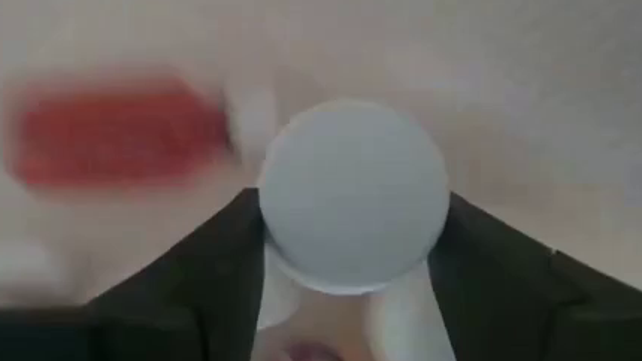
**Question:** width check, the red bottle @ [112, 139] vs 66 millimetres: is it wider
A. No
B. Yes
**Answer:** A

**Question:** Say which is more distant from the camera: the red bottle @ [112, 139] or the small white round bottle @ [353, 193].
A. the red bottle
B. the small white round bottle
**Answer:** A

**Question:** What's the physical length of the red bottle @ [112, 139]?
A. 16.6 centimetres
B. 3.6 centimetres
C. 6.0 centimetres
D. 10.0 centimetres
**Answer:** D

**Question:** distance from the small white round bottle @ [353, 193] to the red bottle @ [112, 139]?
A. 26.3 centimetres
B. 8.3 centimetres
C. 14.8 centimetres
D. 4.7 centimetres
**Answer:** C

